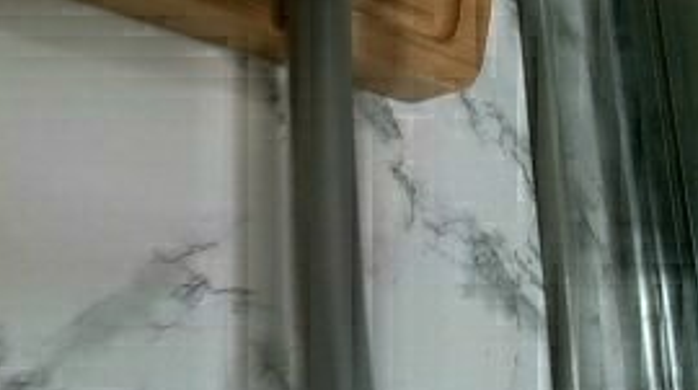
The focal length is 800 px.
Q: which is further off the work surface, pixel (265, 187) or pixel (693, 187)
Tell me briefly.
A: The one that's higher is pixel (693, 187).
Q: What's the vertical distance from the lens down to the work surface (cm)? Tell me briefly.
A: The camera is 17.6 centimeters above the work surface.
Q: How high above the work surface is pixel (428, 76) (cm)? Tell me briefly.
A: Relative to the work surface, the height of pixel (428, 76) is 1.9 centimeters.
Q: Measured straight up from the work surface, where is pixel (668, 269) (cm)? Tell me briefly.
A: Relative to the work surface, the height of pixel (668, 269) is 2.2 centimeters.
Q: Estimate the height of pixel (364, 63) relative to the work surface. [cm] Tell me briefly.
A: Measured up from the work surface, pixel (364, 63) is at 1.6 centimeters.
